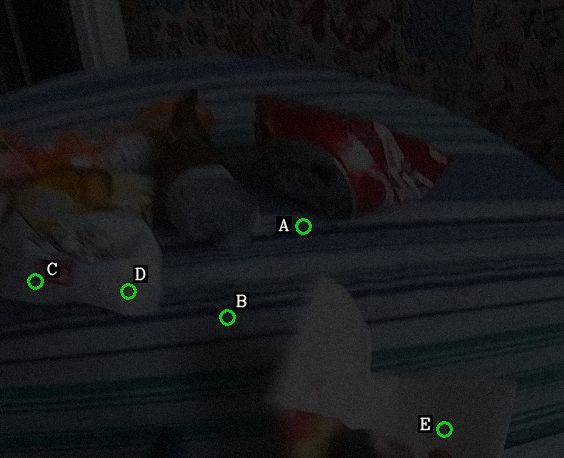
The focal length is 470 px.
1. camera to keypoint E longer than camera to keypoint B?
no
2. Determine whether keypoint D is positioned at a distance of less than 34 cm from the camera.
yes
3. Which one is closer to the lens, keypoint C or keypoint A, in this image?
That would be keypoint C.
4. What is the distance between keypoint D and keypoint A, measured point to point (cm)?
Looks like 9.0 cm.
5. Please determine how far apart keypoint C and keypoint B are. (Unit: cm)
My estimate is 7.8 cm.
